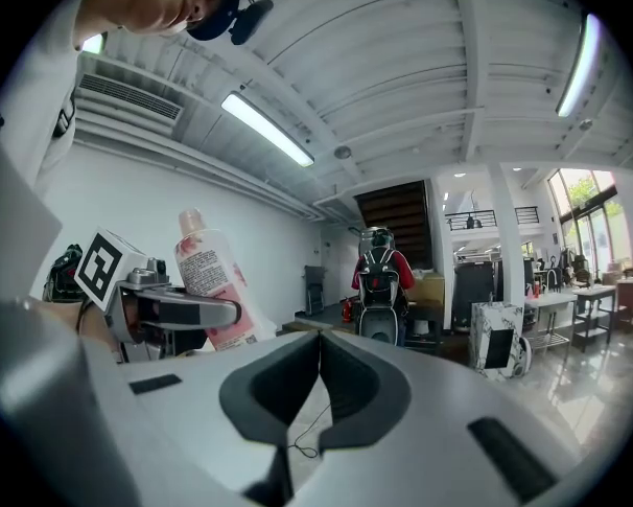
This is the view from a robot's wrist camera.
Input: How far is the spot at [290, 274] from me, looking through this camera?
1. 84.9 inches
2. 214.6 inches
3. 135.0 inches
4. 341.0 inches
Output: 3
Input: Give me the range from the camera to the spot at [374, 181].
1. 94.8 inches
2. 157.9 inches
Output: 1
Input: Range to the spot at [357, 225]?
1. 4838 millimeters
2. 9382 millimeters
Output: 1
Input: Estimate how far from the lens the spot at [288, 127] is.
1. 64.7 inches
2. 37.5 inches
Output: 1
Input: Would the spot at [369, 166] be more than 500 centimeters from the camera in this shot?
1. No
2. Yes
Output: 1
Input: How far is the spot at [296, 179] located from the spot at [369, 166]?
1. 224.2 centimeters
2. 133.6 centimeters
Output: 2
